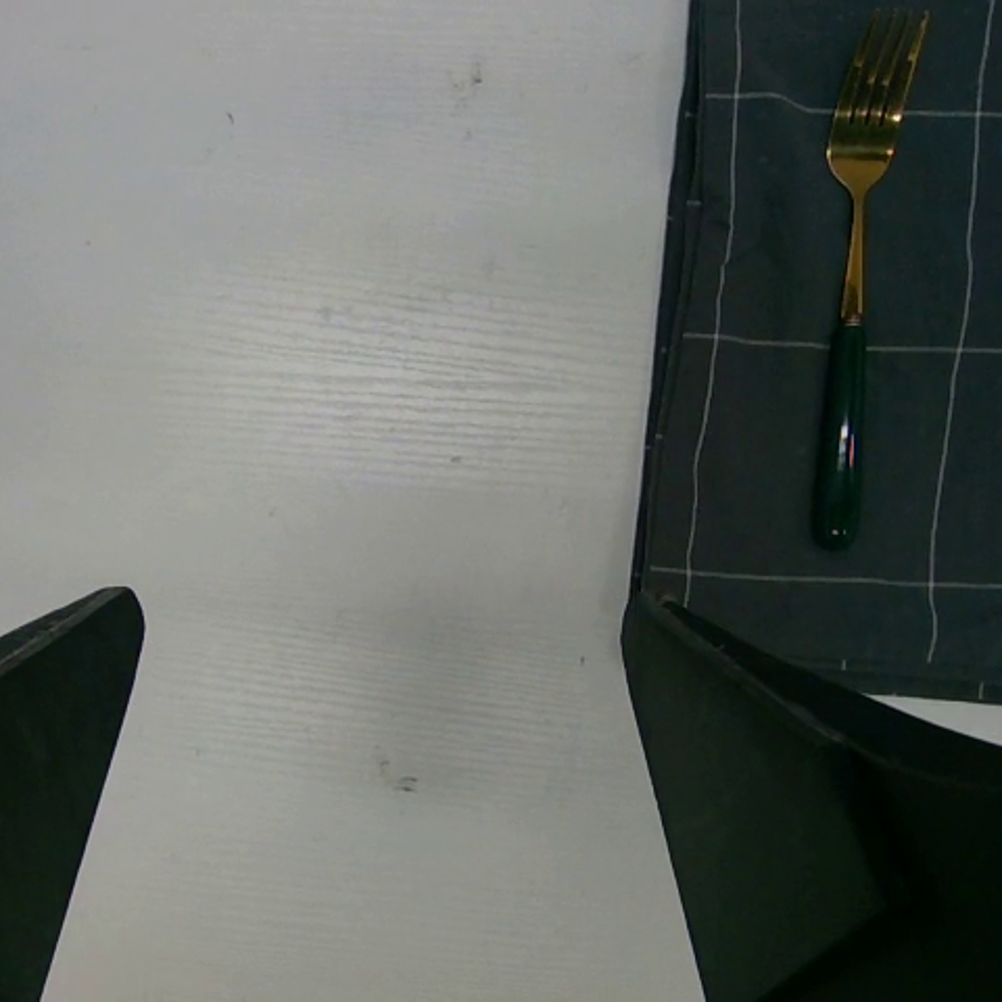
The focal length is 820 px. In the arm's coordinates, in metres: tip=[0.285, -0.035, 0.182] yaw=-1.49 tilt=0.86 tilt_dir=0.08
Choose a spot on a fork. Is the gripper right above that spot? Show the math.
Fork: at (867, 120)
Where the gripper would land: (401, 549)
Offset right in the image ≈ 0.171 m
Offset up in the image ≈ 0.160 m
Image right, in the arm's axes = (cos(yaw), sin(yaw)) = (cos(-1.49), sin(-1.49)) = (0.081, -0.997)
Image up, in the arm's axes = (-sin(yaw), cos(yaw)) = (0.997, 0.081)
Move = offset right × image right + offset up × image up = 0.171 × (0.081, -0.997) + 0.160 × (0.997, 0.081) = (0.173, -0.158) m
Goal = tip + move = (0.285, -0.035) + (0.173, -0.158) = (0.458, -0.193) m
Distance to move = √(0.173² + (-0.158)²) = 0.234 m
Lined up (within 0.02 m)? 0.234 ≥ 0.02, so no
